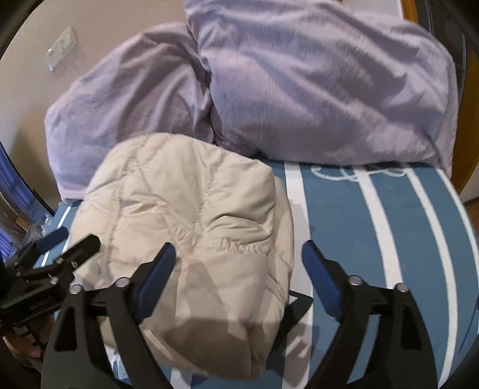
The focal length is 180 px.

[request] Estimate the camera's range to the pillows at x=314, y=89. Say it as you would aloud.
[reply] Two hundred fifteen millimetres.
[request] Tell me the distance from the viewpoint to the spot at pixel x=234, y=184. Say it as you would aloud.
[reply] One hundred fifty-four millimetres.
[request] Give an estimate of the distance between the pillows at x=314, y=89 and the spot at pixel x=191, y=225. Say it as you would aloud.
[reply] Two hundred thirty-six millimetres.
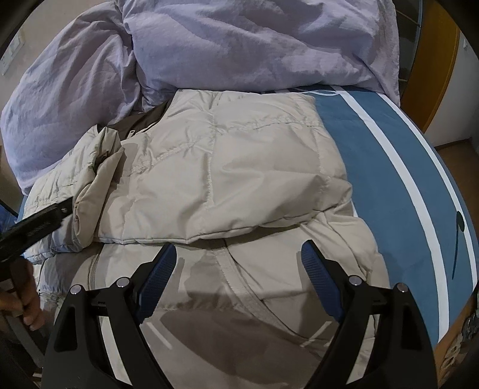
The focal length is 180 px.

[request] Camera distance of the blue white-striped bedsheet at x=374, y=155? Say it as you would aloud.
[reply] Two hundred eight millimetres.
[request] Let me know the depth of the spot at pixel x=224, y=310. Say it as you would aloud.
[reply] One hundred eight millimetres.
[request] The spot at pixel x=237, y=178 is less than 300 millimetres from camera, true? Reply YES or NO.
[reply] YES.
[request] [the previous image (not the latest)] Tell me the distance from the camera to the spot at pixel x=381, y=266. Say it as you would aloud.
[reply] One hundred seventy-three millimetres.
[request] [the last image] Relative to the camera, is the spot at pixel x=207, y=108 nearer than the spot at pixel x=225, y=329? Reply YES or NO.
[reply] NO.
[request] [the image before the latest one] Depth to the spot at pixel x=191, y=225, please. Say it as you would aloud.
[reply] One hundred forty-two millimetres.
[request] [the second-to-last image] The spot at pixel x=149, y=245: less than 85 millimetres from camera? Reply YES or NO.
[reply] NO.
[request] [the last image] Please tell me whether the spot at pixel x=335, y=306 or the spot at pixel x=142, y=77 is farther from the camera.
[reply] The spot at pixel x=142, y=77.
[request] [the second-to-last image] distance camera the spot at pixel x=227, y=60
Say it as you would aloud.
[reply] Two hundred thirty-six millimetres.
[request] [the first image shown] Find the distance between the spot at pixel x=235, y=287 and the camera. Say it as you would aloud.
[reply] One hundred five millimetres.
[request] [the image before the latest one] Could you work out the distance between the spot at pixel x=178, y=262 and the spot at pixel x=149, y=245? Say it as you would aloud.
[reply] Twenty-eight millimetres.
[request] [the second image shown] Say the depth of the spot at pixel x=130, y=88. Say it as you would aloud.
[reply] Two hundred eighty-six millimetres.
